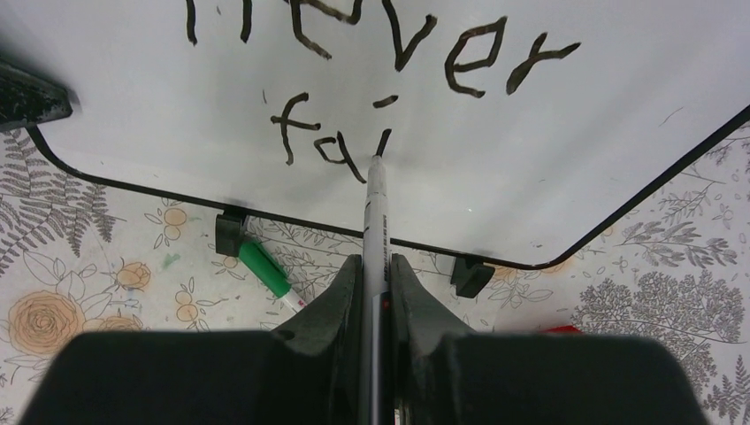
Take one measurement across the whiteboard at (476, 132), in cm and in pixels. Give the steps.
Physical span ≈ 30.3 cm
Edges: (41, 132), (713, 132)
Span in pixels = 713 - 41 = 672 px
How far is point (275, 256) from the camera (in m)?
0.245
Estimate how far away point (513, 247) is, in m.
0.234
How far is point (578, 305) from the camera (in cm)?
28.4
